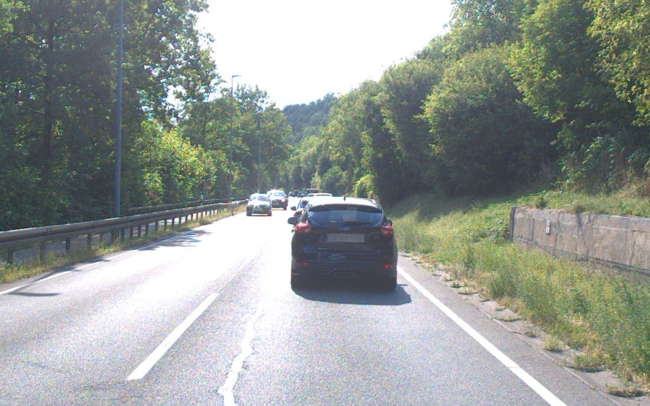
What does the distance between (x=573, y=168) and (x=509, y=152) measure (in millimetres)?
11597

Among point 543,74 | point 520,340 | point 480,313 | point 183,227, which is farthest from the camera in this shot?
point 183,227

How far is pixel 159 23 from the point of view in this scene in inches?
1786

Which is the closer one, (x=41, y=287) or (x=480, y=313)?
(x=480, y=313)

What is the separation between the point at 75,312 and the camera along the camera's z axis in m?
10.8

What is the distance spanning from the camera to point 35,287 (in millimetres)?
13948

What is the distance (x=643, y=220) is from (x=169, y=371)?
7.98m

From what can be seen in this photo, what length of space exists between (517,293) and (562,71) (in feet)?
42.4

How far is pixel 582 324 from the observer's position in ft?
31.9

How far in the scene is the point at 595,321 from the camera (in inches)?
353

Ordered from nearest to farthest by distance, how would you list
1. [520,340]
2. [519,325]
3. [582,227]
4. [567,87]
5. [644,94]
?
[520,340]
[519,325]
[582,227]
[644,94]
[567,87]

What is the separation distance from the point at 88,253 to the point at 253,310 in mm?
11299

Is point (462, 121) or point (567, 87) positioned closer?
point (567, 87)

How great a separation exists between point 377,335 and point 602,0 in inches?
423

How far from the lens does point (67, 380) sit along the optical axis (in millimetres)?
6833

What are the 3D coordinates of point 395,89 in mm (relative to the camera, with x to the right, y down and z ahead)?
(3533, -5422, 42025)

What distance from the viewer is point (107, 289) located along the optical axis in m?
13.5

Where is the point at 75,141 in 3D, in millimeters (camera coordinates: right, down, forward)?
(-11157, -2638, 37513)

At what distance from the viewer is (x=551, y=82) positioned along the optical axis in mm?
23828

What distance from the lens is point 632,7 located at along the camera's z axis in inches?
671

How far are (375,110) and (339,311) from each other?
40.9m

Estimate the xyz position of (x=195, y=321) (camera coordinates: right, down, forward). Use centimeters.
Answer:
(-154, 134, 1005)

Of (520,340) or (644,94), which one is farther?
(644,94)
